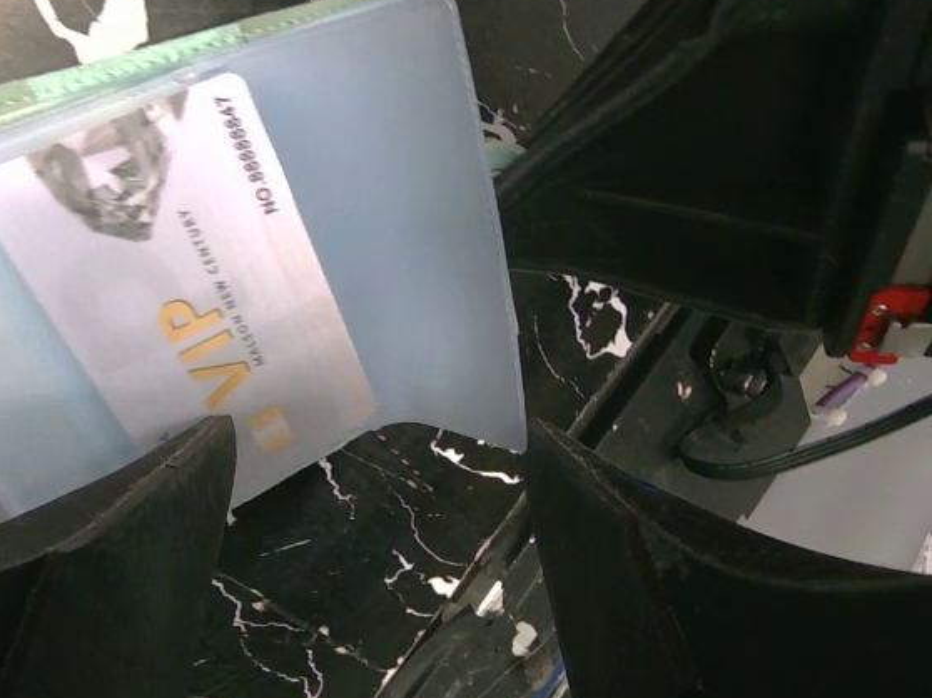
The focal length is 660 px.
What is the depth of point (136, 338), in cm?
13.5
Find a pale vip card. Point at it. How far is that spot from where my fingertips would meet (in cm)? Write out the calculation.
Where the fingertips would meet: pixel (377, 434), depth ≈ 14.9 cm
Pale vip card: pixel (151, 227), depth ≈ 13.1 cm
Ahead = object depth - fingertip depth = 13.1 - 14.9 = -1.8 cm
Right of the fingertips ≈ -4.5 cm
Down from the fingertips ≈ -4.4 cm
Distance = sqrt(ahead^2 + right^2 + down^2) = sqrt((-1.8)^2 + (-4.5)^2 + (-4.4)^2) = 6.5 cm
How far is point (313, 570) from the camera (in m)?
0.186
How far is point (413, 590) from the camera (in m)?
0.210
